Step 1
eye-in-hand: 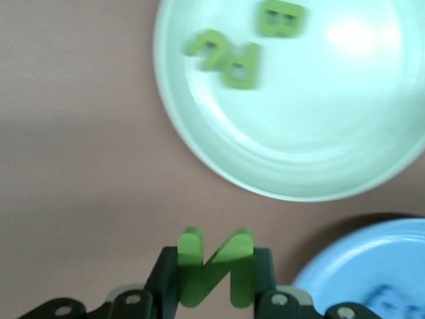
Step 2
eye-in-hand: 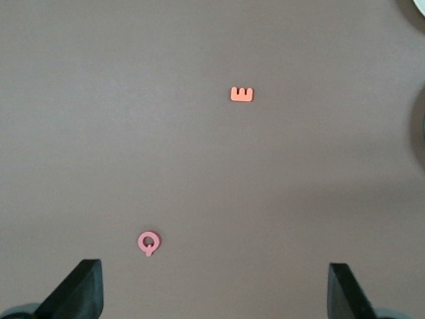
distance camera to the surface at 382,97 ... 0.561 metres
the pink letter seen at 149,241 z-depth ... 0.614 metres
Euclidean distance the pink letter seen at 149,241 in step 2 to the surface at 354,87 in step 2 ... 0.394 metres
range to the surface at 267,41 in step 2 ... 0.567 metres
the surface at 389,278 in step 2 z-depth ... 0.590 metres
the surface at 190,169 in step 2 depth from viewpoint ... 0.598 metres
